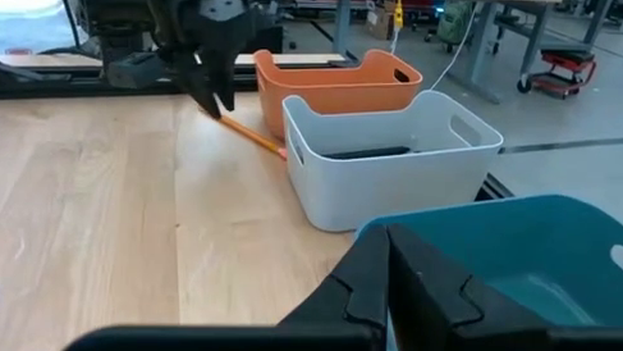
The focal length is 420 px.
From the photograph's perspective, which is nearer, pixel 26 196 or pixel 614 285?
pixel 614 285

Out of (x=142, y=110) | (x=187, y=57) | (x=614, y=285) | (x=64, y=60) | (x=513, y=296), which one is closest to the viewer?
(x=614, y=285)

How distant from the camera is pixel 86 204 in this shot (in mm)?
392

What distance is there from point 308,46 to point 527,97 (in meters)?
1.76

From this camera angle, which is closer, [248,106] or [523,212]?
[523,212]

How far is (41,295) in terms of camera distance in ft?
1.00

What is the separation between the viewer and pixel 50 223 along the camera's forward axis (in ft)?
1.21

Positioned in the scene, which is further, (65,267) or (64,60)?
(64,60)

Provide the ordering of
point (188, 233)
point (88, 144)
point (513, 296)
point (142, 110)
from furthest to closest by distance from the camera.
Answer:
point (142, 110) → point (88, 144) → point (188, 233) → point (513, 296)

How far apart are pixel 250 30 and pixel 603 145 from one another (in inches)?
110.29

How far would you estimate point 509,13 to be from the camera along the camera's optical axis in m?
3.34

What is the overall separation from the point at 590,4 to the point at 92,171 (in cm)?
584.8

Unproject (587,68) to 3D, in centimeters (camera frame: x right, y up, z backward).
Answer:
(221.4, 85.6, -312.1)

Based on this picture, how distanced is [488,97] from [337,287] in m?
3.23

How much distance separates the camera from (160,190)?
1.370 feet

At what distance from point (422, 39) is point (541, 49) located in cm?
119.7

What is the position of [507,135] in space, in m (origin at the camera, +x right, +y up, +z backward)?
(1.224, 0.252, -2.491)

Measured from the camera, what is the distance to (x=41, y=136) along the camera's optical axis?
0.49 metres

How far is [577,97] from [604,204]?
5.270 ft

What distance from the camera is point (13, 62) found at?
63.9 centimetres

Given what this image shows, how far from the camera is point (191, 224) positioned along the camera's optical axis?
0.38m

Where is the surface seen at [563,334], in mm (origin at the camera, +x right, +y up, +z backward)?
(21, -13, -33)

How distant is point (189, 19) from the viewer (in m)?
0.39
